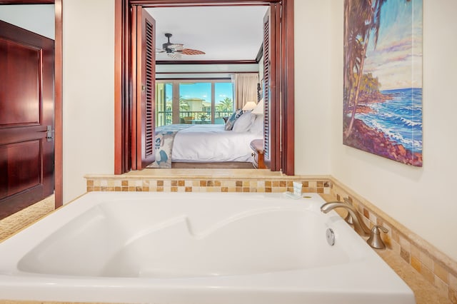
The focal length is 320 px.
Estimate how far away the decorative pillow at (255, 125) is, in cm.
509.4
